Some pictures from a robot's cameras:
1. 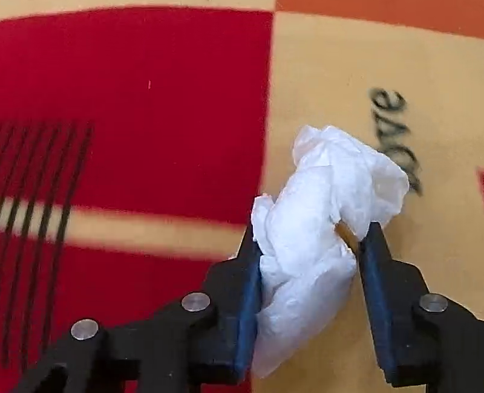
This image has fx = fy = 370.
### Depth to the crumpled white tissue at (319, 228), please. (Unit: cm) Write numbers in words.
Ten centimetres.

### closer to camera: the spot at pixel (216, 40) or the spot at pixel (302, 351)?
The spot at pixel (302, 351).

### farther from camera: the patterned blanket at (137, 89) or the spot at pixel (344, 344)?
The patterned blanket at (137, 89).

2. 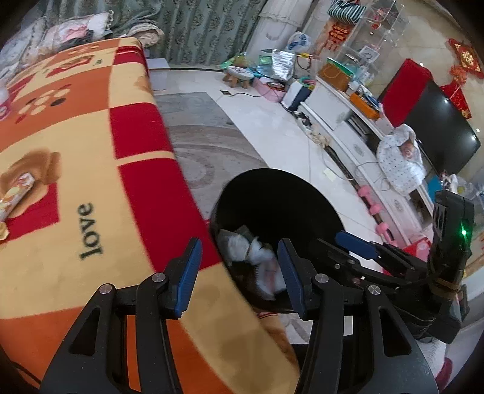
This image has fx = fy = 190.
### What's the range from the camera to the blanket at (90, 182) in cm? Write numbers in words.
Fifteen centimetres.

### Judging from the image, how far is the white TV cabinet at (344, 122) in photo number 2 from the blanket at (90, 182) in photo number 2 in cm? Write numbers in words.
One hundred sixty-one centimetres.

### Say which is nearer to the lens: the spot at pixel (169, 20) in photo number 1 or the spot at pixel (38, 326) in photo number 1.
The spot at pixel (38, 326) in photo number 1.

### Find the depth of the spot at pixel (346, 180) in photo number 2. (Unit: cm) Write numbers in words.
One hundred thirty centimetres.

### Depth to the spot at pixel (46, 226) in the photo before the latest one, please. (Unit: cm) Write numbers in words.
Fourteen centimetres.

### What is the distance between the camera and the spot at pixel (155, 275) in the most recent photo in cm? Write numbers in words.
Eight centimetres.

